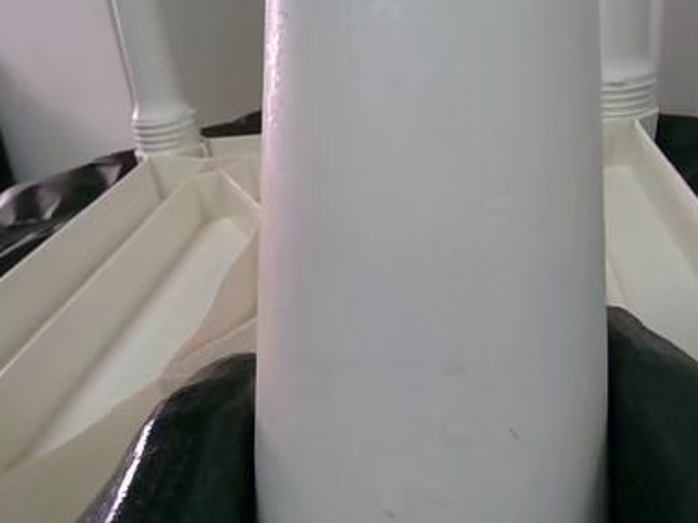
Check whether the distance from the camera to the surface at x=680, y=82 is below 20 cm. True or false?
false
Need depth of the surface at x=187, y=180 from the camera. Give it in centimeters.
51.5 cm
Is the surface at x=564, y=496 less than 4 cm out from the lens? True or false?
false
